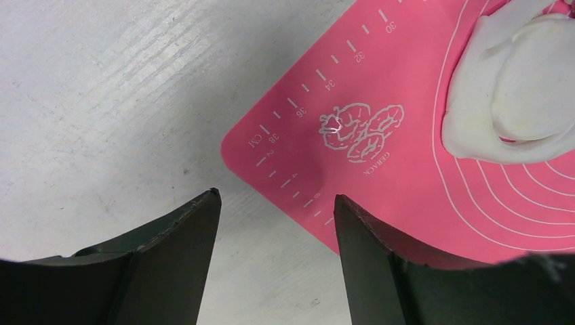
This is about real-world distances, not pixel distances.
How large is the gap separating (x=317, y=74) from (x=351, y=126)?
0.03 metres

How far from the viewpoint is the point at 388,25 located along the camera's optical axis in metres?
0.13

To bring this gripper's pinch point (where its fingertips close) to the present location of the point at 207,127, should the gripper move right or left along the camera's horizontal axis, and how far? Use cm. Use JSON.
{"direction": "left", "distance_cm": 3.3}

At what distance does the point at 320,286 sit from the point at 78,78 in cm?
18.0

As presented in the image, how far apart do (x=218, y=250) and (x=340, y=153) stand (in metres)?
0.09

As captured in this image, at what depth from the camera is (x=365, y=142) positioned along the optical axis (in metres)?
0.16

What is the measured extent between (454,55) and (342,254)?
0.367 ft

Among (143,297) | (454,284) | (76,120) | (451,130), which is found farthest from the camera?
(451,130)

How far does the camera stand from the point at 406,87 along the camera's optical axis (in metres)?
0.15

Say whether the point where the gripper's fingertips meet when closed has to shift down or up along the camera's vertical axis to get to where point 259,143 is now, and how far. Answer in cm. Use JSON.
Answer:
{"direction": "up", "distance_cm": 2.8}

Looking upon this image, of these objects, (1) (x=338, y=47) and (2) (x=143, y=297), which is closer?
(2) (x=143, y=297)

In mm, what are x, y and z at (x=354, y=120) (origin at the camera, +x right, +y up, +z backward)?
(36, 23, -151)

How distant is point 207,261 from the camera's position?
132 mm

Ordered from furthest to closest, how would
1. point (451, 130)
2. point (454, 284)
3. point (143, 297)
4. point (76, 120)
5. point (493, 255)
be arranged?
1. point (493, 255)
2. point (451, 130)
3. point (76, 120)
4. point (143, 297)
5. point (454, 284)

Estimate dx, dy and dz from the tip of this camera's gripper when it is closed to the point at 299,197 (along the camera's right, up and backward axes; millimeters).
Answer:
(13, -1, -17)

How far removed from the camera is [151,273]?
78mm

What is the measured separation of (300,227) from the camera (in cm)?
17.5

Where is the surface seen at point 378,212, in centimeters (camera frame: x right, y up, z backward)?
(5.6, -2.8, -17.9)

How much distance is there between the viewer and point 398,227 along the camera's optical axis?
0.610ft

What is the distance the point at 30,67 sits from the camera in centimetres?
12.1

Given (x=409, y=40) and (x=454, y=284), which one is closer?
(x=454, y=284)

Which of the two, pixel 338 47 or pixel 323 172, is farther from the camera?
pixel 323 172

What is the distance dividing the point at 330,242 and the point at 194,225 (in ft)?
0.32

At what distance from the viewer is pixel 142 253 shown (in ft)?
0.24

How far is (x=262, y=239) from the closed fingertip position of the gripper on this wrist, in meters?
0.04

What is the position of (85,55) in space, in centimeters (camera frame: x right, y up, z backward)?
(-8.4, 4.7, -12.2)

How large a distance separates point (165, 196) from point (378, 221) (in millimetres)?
109
